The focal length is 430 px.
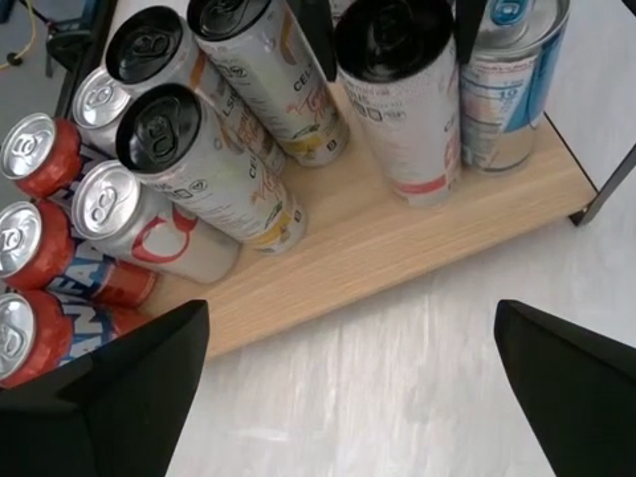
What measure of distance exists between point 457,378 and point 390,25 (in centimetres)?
24.8

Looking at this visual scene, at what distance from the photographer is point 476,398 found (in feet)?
1.030

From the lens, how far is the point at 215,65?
260mm

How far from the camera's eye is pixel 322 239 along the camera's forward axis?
345mm

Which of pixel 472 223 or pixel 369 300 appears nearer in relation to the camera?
pixel 472 223

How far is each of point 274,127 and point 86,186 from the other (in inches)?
5.25

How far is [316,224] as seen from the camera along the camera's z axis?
1.149 feet

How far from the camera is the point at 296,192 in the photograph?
36.5cm

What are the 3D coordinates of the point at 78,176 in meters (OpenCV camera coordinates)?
(-0.181, -0.047, 0.319)

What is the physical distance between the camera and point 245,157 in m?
0.258

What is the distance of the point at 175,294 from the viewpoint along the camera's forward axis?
0.373 m

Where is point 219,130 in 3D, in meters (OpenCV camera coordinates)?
(-0.053, -0.058, 0.231)

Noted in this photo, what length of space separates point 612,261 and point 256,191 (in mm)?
260

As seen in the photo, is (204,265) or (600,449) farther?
(204,265)

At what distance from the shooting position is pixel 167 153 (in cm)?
22.1

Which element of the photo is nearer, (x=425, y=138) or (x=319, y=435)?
(x=425, y=138)

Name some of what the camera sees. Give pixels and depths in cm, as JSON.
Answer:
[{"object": "blue can", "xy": [514, 73], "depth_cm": 21.7}]

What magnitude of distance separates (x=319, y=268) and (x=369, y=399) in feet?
0.362
